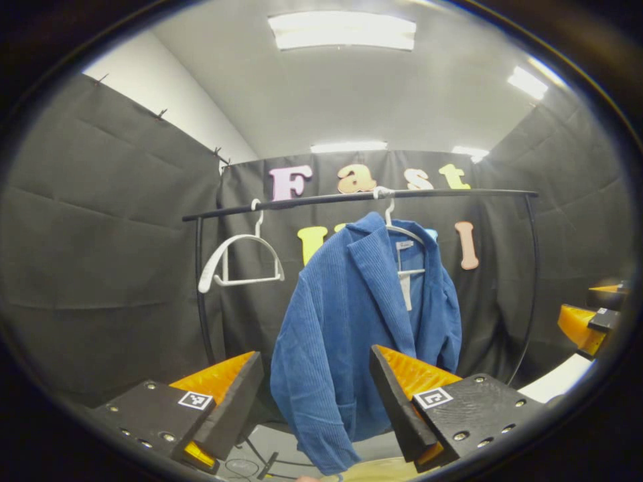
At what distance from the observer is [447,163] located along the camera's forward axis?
1.135 m

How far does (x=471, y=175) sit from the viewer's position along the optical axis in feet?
3.573

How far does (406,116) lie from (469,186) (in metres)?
1.733

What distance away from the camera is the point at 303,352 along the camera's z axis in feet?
0.815

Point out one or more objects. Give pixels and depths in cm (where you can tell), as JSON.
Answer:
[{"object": "black rail", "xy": [363, 197], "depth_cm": 43.2}, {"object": "empty white hanger", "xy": [239, 258]}, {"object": "blue corduroy jacket", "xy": [349, 328], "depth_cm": 29.6}]

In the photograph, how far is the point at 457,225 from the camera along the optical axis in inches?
39.35

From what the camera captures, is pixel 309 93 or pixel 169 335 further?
pixel 309 93

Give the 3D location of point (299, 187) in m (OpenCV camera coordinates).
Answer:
(-0.128, -0.370, 1.247)

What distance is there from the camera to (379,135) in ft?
8.379

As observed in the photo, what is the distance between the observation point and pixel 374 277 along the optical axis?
29.3 cm

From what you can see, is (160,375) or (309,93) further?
(309,93)

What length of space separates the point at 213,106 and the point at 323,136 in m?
1.549

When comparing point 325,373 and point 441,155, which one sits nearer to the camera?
point 325,373

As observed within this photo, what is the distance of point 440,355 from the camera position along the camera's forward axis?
374mm

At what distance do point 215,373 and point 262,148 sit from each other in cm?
332.0

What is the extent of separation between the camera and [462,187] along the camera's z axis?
1076 mm

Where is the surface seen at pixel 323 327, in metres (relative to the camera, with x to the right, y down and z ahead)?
(0.004, 0.140, 0.284)

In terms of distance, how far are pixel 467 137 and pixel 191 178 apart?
10.870ft
